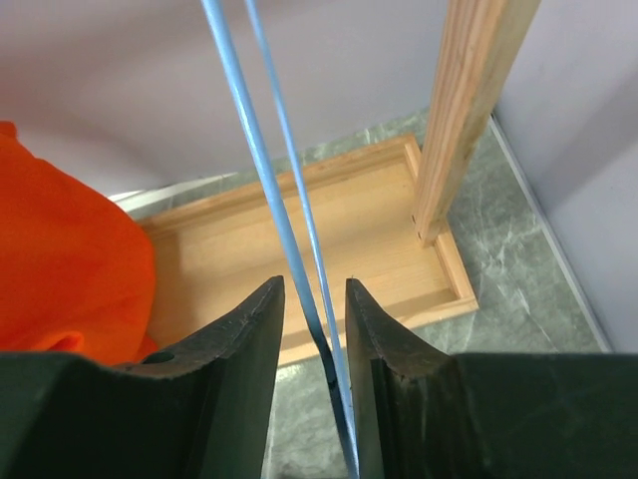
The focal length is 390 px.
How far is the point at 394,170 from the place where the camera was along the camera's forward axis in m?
0.54

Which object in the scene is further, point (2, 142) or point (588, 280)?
point (588, 280)

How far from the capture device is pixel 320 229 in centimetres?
53.8

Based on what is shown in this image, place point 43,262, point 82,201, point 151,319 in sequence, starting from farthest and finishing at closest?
point 151,319 → point 82,201 → point 43,262

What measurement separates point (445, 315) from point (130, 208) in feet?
1.62

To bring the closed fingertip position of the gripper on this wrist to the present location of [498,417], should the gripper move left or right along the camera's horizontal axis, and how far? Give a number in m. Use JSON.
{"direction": "right", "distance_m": 0.019}

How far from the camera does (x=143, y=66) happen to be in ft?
1.33

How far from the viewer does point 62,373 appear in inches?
1.31

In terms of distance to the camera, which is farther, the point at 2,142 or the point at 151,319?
the point at 151,319

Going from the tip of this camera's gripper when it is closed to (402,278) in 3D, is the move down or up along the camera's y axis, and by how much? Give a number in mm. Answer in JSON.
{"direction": "down", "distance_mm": 35}

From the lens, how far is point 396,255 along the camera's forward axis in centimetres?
51.2

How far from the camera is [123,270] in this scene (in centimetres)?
47.5

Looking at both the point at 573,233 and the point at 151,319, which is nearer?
the point at 573,233

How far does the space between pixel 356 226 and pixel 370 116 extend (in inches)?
6.41

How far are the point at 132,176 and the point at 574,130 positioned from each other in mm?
587

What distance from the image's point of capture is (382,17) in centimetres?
41.4

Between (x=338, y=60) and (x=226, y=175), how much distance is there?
25.4 cm

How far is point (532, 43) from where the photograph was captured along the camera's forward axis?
17.85 inches

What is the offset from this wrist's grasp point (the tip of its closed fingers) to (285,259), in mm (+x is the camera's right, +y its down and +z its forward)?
(-50, 12, 385)

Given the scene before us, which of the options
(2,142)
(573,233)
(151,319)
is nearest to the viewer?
(2,142)

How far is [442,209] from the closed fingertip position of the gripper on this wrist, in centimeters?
25.8

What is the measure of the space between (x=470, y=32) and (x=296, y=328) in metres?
0.40

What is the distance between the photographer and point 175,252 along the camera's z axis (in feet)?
1.84

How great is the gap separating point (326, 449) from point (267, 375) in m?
0.41

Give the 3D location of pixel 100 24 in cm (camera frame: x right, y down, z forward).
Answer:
(-20.7, -19.5, 35.4)

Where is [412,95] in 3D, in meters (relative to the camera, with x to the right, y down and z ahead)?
(0.119, -0.197, 0.541)

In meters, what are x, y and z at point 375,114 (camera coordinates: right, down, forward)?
(0.070, -0.176, 0.559)
